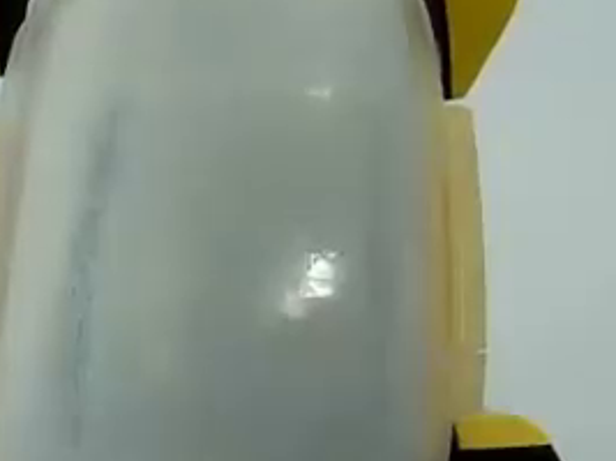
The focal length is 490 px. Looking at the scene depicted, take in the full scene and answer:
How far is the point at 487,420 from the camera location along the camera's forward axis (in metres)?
0.104

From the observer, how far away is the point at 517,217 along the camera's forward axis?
0.169 meters

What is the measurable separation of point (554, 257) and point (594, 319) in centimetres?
3.0

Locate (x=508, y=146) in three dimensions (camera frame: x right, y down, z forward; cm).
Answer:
(7.9, -3.0, 17.5)

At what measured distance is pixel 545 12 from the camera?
0.190 m

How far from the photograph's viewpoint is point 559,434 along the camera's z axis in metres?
0.151

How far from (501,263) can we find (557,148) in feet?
0.175

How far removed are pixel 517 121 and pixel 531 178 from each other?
2.3cm

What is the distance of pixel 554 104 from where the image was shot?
7.07 inches

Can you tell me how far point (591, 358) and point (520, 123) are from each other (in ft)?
0.305

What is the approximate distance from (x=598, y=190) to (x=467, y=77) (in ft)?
0.309

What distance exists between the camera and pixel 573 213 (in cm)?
16.9

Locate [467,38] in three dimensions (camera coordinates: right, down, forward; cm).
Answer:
(4.1, -4.5, 10.9)

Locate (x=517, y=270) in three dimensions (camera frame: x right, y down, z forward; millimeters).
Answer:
(77, 15, 164)

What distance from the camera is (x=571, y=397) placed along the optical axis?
154 millimetres

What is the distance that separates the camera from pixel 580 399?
15.4 cm

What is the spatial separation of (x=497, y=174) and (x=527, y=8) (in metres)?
0.086

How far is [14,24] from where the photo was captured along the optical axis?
11.1 centimetres
